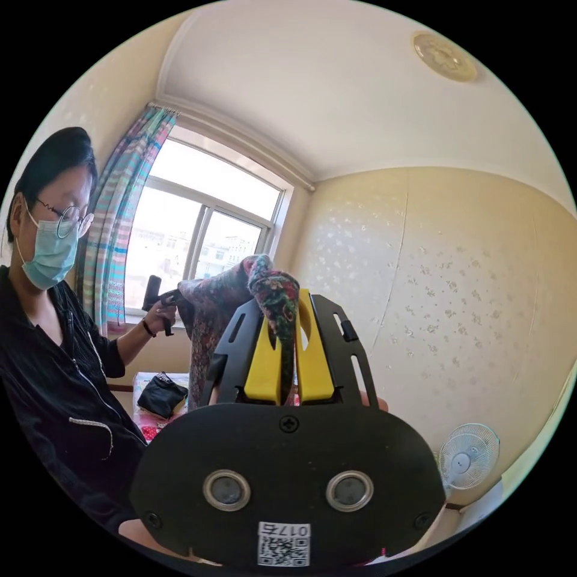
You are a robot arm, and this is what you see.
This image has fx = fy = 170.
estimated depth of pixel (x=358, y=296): 135.8 centimeters.
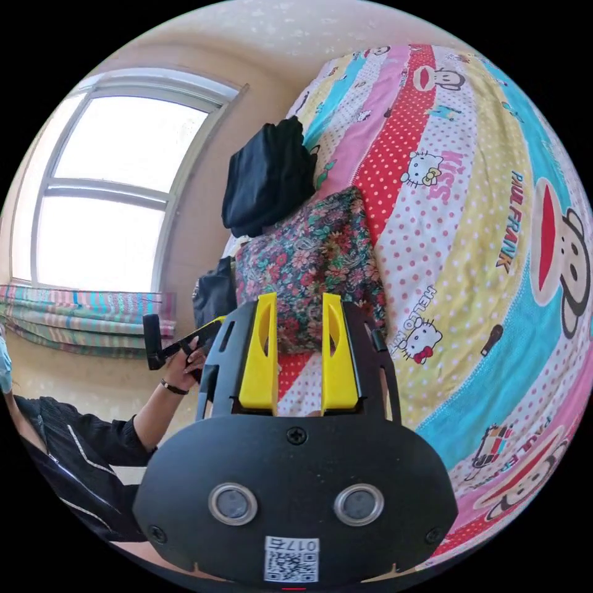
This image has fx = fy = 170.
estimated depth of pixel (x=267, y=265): 31.0 centimeters.
